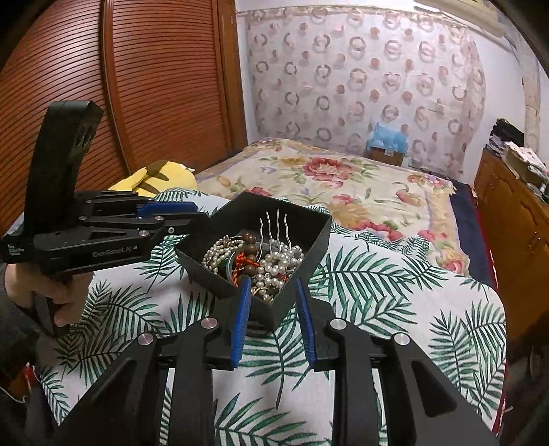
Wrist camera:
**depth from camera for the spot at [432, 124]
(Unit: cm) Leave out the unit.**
127.3

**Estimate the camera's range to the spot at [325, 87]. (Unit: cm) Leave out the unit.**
157.4

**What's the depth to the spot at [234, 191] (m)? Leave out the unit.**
0.922

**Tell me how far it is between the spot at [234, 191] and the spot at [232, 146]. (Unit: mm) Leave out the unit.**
587

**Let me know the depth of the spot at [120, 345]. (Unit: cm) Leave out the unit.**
17.1

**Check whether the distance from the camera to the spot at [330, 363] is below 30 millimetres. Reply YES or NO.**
NO.

